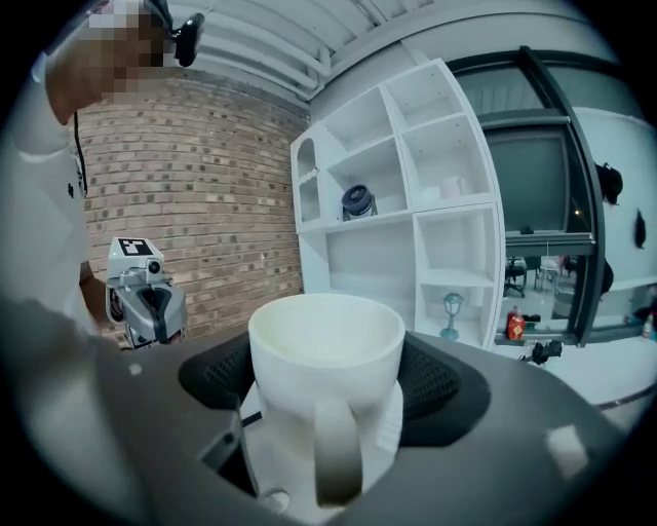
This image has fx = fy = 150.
Q: How far is the spot at <386, 126> from me, looking through this camera? Tell me briefly.
A: Depth: 73.9 centimetres.
Q: Do you have the white mug in sight? True or false?
A: True.
Q: Can you see the cup? True or false?
A: True.
Q: please estimate depth for the spot at <322, 116>
Tell me briefly.
A: I'd say 113.2 centimetres.
